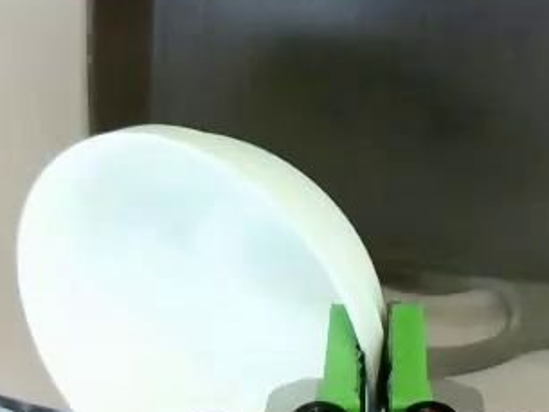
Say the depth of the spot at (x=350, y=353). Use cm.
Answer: 13.0 cm
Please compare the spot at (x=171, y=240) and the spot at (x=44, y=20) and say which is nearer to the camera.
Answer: The spot at (x=171, y=240)
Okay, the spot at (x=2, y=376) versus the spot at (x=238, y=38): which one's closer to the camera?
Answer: The spot at (x=238, y=38)
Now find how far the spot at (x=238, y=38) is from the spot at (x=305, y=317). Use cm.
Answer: 12.7 cm
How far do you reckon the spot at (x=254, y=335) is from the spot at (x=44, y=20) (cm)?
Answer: 17.1 cm
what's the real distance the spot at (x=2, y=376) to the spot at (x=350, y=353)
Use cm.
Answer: 31.3 cm
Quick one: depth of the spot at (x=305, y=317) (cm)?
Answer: 17.8 cm
